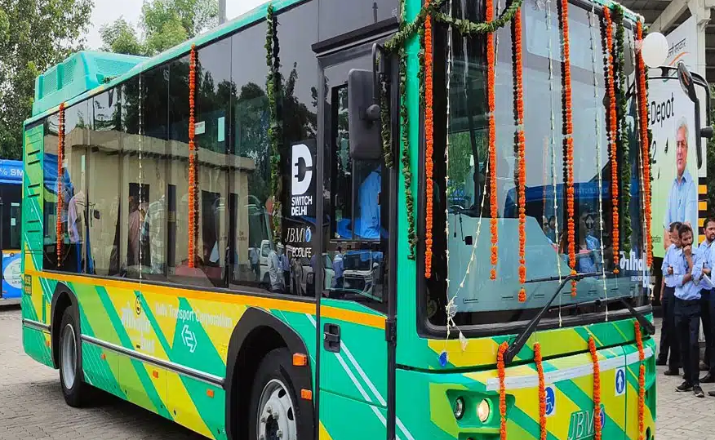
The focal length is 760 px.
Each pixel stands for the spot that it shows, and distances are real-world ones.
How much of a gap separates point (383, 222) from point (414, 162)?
1.22 feet

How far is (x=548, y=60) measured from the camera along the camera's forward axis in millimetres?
4255

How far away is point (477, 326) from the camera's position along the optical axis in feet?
12.4

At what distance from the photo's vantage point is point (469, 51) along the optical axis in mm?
3839

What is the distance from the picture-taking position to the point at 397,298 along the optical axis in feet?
12.4

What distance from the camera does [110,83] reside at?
7.60m

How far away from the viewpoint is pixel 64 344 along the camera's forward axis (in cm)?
860

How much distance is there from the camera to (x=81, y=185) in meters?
8.26

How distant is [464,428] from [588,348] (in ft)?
3.46

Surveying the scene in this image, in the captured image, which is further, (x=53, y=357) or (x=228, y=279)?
(x=53, y=357)

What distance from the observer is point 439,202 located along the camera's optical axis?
3.75 meters

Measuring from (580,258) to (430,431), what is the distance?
55.1 inches

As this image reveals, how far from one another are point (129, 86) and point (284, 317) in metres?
3.49

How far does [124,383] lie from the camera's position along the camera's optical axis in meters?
7.06

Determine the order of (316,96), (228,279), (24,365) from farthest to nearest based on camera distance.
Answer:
(24,365)
(228,279)
(316,96)

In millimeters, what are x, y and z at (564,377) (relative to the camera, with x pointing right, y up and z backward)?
(1121, -854, -4067)

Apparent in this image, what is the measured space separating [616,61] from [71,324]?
6316 millimetres

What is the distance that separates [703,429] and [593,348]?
11.4 feet

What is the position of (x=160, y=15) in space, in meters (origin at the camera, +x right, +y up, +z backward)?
(-10.16, 10.60, -40.49)

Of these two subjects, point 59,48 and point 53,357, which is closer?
point 53,357

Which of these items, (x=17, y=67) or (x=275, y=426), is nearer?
(x=275, y=426)

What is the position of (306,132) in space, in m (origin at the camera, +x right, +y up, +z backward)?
(-0.31, 0.53, -4.67)

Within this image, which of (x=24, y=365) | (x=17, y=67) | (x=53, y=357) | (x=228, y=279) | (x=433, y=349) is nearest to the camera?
(x=433, y=349)
